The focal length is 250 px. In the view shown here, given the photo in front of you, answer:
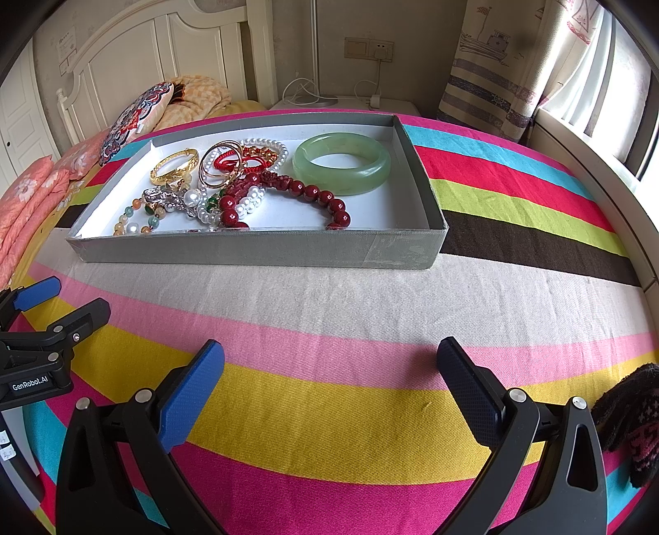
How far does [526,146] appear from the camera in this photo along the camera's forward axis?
1.221 feet

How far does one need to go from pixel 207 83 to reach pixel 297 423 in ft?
3.563

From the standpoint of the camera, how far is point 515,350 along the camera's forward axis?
0.109 m

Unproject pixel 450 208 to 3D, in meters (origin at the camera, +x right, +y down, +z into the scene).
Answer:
(0.094, -0.051, 0.175)

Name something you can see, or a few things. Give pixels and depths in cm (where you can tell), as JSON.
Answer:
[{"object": "dark knitted glove", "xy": [630, 419]}, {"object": "jade bangle", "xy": [342, 168]}, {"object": "dark red bead bracelet", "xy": [304, 193]}, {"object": "shallow grey box", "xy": [255, 251], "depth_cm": 13.5}, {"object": "gold bangle", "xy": [175, 166]}]

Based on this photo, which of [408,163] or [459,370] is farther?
[408,163]

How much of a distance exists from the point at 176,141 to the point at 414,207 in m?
0.281

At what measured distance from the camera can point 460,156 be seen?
0.755ft

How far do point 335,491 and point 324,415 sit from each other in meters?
0.037

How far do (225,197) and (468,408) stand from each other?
0.168 metres

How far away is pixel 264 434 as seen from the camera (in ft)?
0.307

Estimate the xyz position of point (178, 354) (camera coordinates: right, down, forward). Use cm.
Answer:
(-8.0, 4.3, 11.4)

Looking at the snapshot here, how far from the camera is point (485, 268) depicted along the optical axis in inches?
5.55

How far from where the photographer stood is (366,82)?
73.2 cm

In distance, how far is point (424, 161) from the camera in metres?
0.216

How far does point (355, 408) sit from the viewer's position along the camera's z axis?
0.330ft

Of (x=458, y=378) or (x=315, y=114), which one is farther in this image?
(x=315, y=114)
